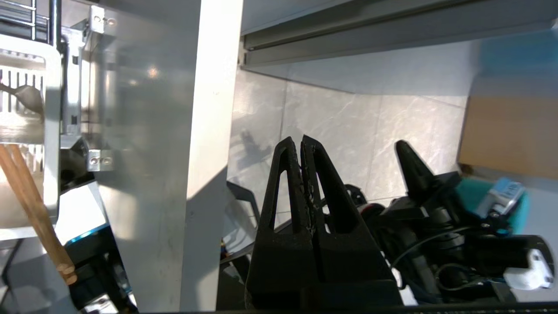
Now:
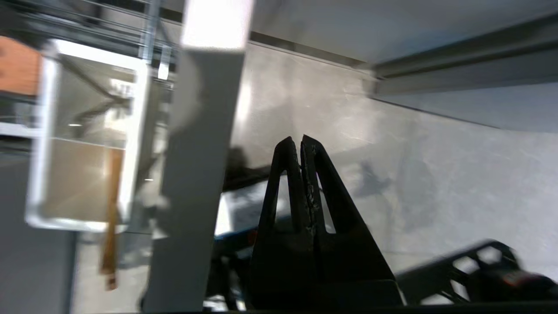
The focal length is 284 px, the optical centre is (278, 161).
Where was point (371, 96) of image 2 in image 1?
[243, 67]
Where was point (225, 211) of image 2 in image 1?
[94, 201]
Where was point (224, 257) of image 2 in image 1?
[102, 252]
